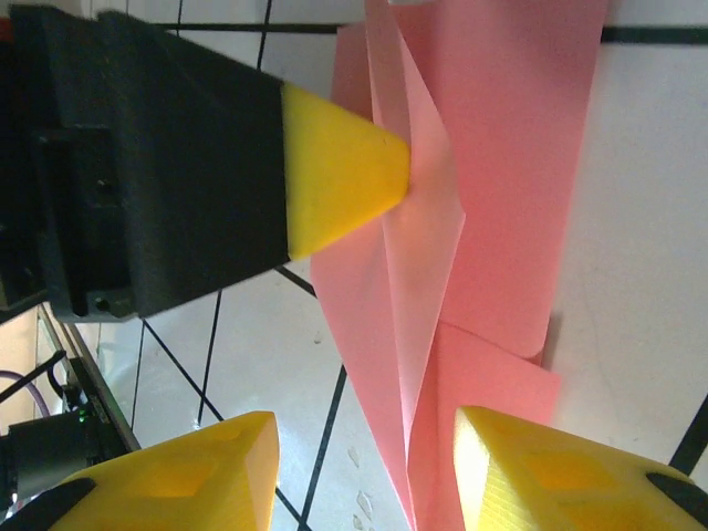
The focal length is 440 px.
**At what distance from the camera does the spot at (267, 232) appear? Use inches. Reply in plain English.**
The spot at (267, 232) sits 3.5 in from the camera.

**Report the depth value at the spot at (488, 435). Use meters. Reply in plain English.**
The camera sees the spot at (488, 435) at a depth of 0.075 m.

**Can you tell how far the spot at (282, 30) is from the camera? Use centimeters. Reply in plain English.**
In camera coordinates, the spot at (282, 30) has a depth of 19.0 cm.

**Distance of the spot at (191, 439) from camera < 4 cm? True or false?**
false

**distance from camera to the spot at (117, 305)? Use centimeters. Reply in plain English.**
Relative to the camera, the spot at (117, 305) sits at a depth of 9.8 cm.

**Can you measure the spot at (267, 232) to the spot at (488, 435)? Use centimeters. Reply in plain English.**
The segment joining the spot at (267, 232) and the spot at (488, 435) has a length of 5.6 cm.

